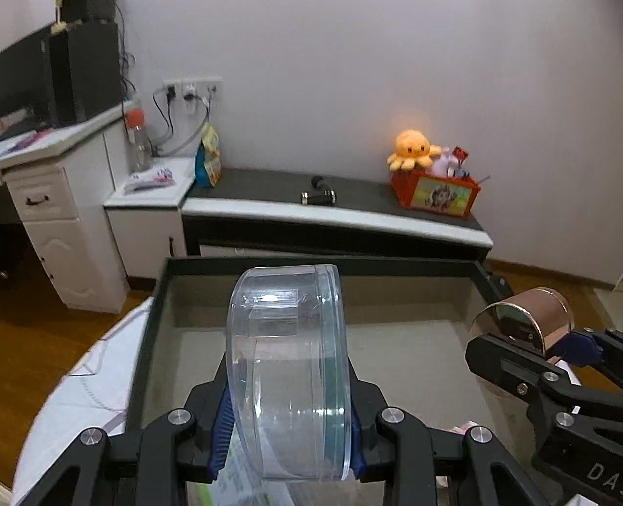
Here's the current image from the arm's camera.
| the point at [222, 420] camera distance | 7.2 cm |
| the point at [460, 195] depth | 110.2 cm |
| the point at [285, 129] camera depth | 114.6 cm |
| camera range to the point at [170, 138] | 111.4 cm |
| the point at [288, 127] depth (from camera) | 114.1 cm |
